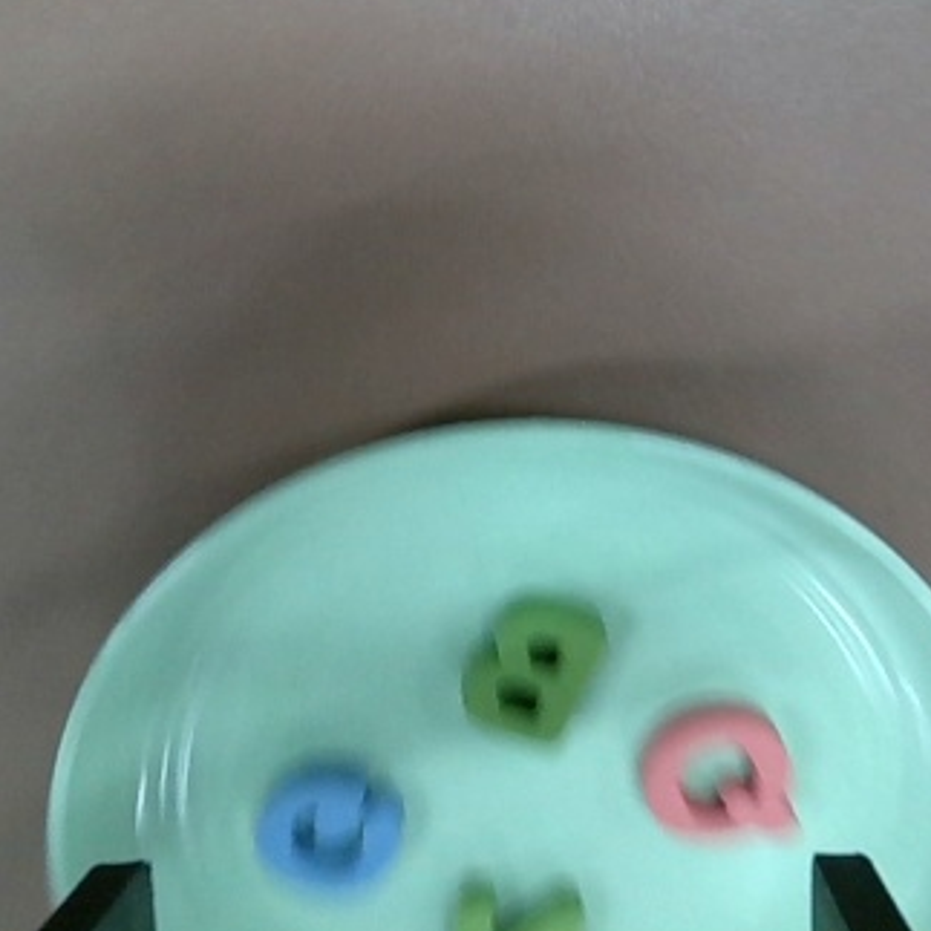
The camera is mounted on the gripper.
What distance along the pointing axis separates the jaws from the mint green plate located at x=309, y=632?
7.4 cm more.
